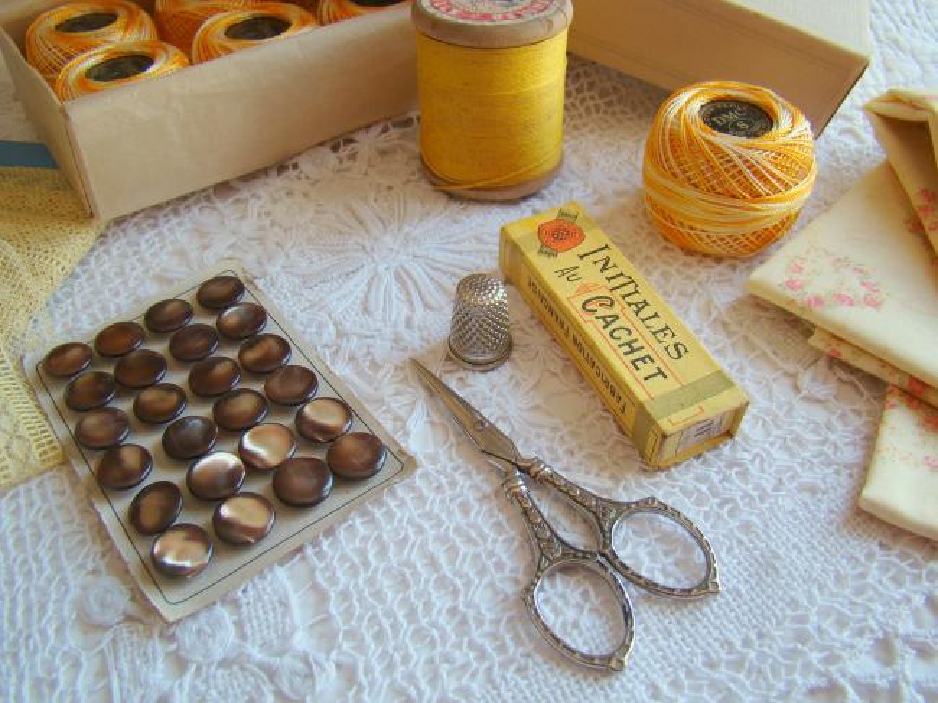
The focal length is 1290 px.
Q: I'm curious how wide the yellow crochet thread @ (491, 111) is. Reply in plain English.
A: To grasp the yellow crochet thread @ (491, 111), the gripper must open about 4.9 cm.
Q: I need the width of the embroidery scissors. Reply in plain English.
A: The embroidery scissors has a width of 4.2 cm.
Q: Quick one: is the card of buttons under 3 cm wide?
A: No
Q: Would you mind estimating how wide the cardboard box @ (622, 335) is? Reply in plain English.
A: The span of the cardboard box @ (622, 335) from edge to edge is 2.9 cm.
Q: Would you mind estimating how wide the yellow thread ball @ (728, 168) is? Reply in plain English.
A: In reality, the yellow thread ball @ (728, 168) is 5.3 cm wide.
